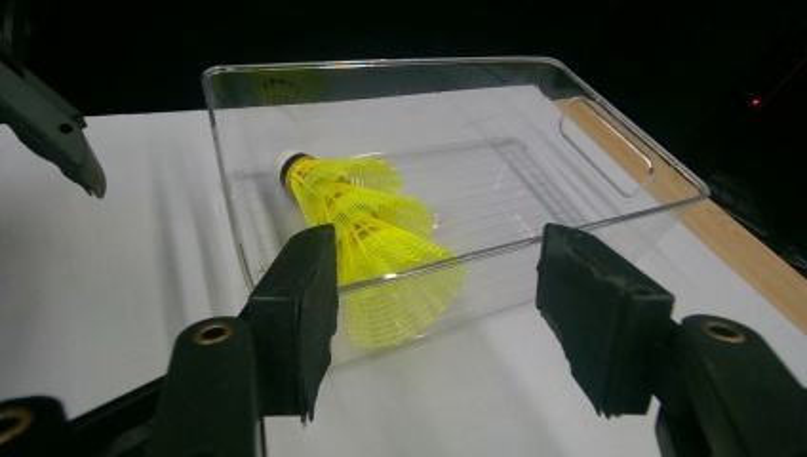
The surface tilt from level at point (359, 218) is 17°.
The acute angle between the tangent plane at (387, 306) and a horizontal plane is 88°.
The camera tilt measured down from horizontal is 47°.
